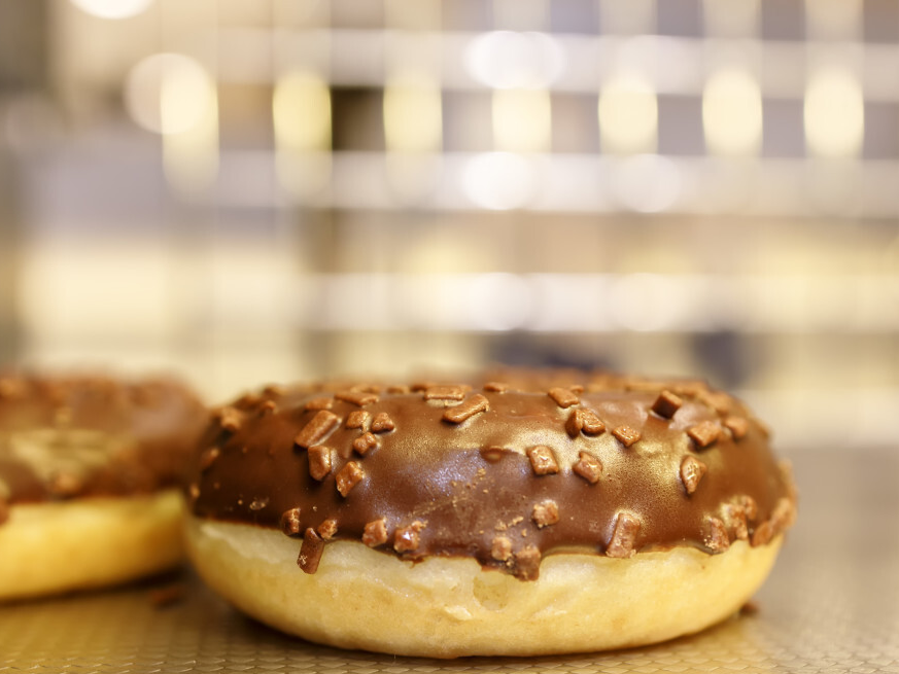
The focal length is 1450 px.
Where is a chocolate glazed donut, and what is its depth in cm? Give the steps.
Location: (490, 510)
Edges: (195, 510), (791, 505)
Apparent span = √((791 − 195)² + (510 − 505)²) = 596 px
Real span ≈ 8.9 cm
Depth = focal length × real span ÷ apparent span = 1450 × 8.9 ÷ 596 = 21.7 cm
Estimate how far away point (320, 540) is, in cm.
21.4
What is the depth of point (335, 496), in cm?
21.5
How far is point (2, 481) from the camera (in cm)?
24.7
